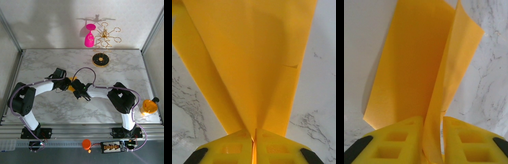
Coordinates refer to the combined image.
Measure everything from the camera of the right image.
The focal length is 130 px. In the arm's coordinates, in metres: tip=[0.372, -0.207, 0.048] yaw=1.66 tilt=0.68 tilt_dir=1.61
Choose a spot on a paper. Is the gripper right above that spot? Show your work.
Paper: pixel (415, 68)
Spot straight below the gripper: (407, 97)
Error right in the picture ≈ 0.009 m
Error up in the picture ≈ 0.026 m
Picture right, in the arm's axes = (cos(yaw), sin(yaw)) = (cos(1.66), sin(1.66)) = (-0.089, 0.996)
Picture up, in the arm's axes = (-sin(yaw), cos(yaw)) = (-0.996, -0.089)
Move = error right × picture right + error up × picture up = 0.009 × (-0.089, 0.996) + 0.026 × (-0.996, -0.089) = (-0.027, 0.007) m
Target = tip + move = (0.372, -0.207) + (-0.027, 0.007) = (0.345, -0.200) m
Length of the move = √((-0.027)² + 0.007²) = 0.028 m
Lined up (within 0.02 m)? 0.028 ≥ 0.02, so no
